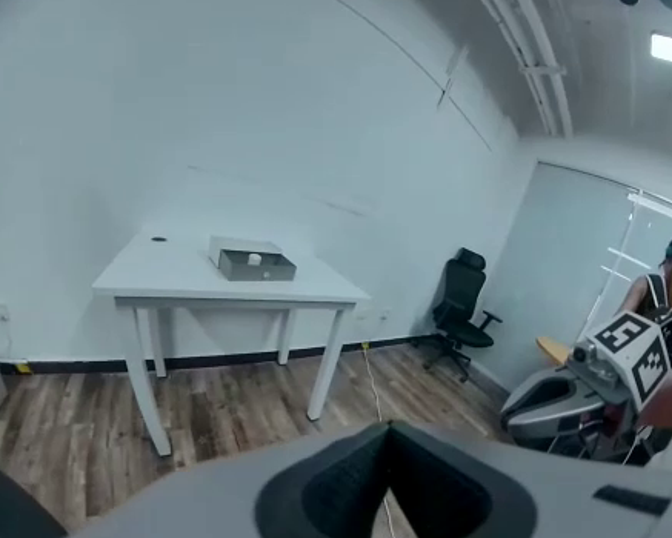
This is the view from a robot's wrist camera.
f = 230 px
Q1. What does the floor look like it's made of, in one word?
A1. Wood

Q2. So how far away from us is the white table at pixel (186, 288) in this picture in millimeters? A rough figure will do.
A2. 581 millimetres

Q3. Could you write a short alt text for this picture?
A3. A robot gripper's view of a room with a white table by a plain wall and a black office chair in the corner.

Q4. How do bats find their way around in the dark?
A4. Many bats use echolocation, making high-pitched calls and listening for the echoes.

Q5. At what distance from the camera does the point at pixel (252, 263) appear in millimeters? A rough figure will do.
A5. 783 millimetres

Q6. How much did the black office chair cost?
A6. The photo doesn't show what the chair cost, so I can't tell.

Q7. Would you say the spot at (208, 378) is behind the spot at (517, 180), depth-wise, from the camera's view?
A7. No

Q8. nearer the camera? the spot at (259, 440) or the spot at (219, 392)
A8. The spot at (259, 440)

